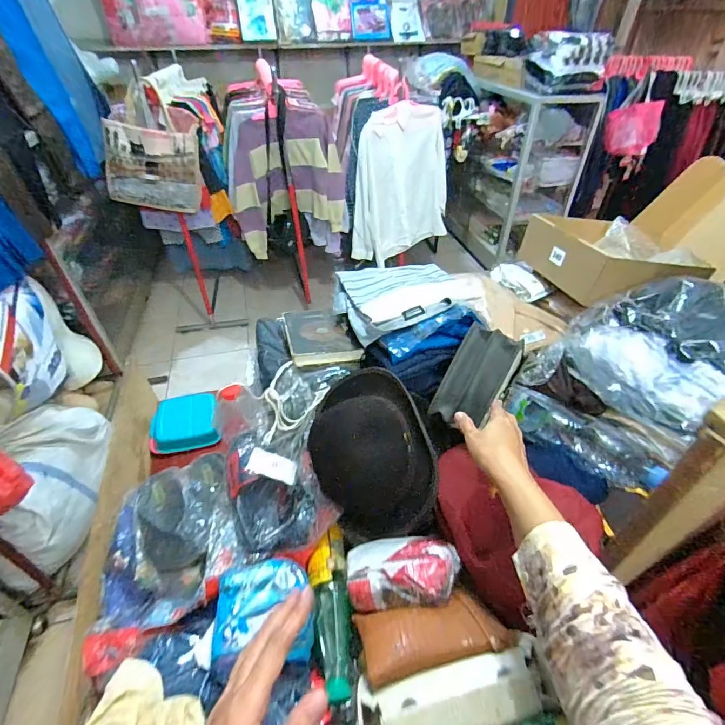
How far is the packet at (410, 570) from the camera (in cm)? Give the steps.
Edge pixels: (347, 579), (461, 566)
Real size ≈ 15.6 cm
Size in the image = √((461 - 347)² + (579 - 566)²) = 115 px
Focal length ≈ 420 px
Depth = focal length · real size / size in the image = 420 · 15.6 / 115 = 57.0 cm
